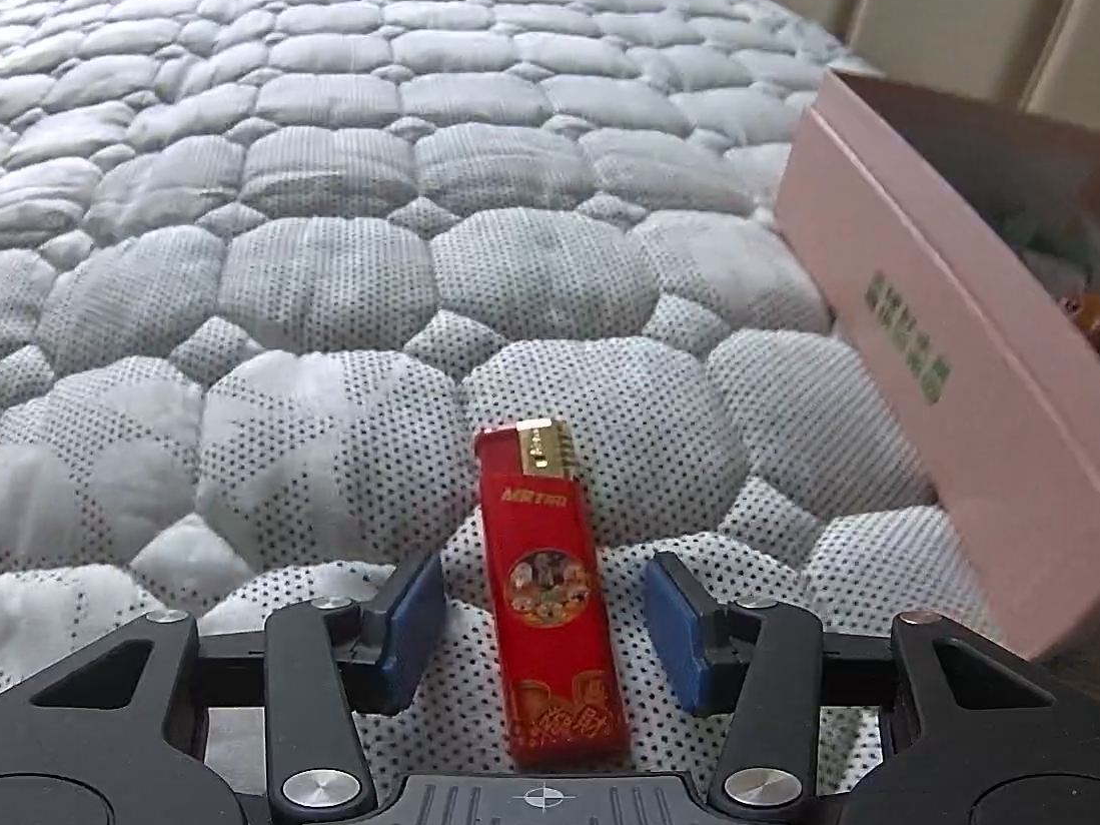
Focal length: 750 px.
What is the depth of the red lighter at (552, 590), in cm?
15.8
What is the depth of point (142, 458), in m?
0.173
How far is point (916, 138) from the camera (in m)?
0.256
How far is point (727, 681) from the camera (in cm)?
10.3
